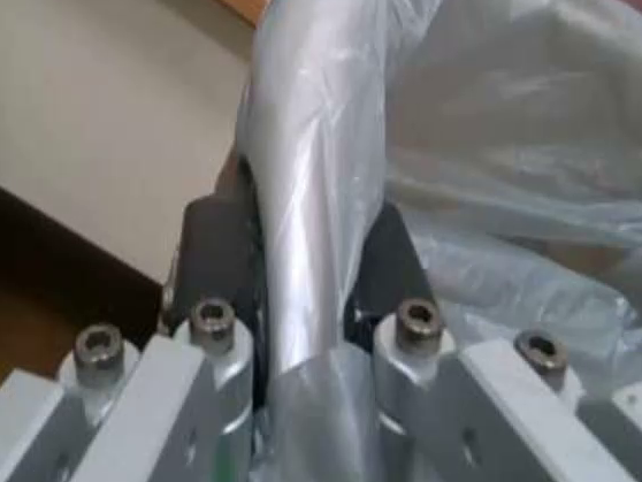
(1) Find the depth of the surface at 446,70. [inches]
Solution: 5.5 inches
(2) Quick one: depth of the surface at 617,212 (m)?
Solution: 0.171 meters
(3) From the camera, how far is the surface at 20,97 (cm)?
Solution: 30.3 centimeters
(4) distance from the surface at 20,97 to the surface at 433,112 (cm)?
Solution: 25.9 centimeters
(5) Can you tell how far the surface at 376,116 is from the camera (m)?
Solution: 0.118 meters
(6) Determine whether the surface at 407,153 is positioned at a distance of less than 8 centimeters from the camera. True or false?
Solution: False
